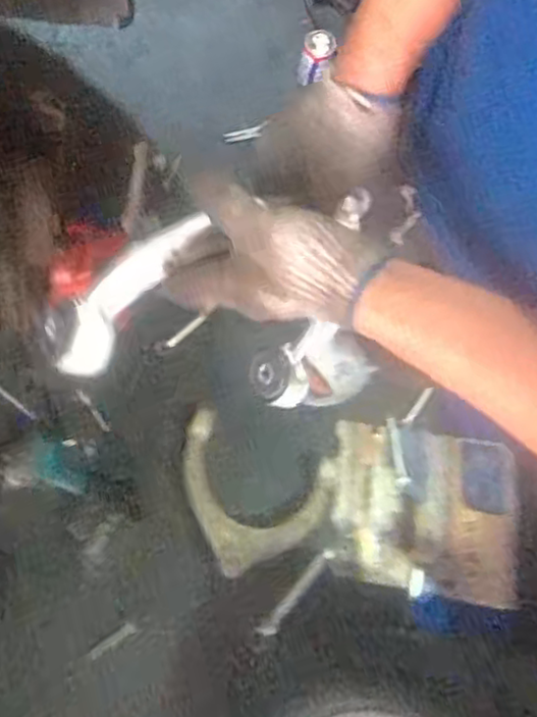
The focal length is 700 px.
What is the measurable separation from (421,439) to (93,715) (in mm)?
753

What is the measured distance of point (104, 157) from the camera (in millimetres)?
1110

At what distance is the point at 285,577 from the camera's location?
1484 millimetres

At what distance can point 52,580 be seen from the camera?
52.58 inches

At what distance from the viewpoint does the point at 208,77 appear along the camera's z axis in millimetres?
1551

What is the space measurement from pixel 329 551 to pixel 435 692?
32.1 cm

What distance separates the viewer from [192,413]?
4.735ft

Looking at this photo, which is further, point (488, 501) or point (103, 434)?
point (488, 501)

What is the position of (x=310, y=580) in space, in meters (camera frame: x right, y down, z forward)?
(0.067, 0.381, 1.495)

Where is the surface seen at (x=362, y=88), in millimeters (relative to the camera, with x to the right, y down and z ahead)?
(66, -187, 467)

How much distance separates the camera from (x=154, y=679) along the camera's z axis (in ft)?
4.49

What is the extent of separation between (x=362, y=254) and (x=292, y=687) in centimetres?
109.6

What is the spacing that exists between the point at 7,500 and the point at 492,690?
2.711ft

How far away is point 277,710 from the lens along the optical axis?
4.398ft

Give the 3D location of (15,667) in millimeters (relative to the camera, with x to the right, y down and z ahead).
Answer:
(-423, 478, 1309)

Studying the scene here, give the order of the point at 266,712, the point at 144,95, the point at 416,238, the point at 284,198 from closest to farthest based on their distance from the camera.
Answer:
the point at 284,198
the point at 416,238
the point at 266,712
the point at 144,95

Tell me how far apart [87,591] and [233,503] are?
0.970ft

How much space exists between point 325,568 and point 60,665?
49.8 centimetres

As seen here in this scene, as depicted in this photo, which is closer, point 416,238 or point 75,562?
point 416,238

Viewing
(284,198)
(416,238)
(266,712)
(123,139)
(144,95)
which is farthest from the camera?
(144,95)

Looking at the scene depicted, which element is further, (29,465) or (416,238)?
(29,465)

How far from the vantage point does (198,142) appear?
4.898 feet

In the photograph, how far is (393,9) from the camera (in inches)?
17.42
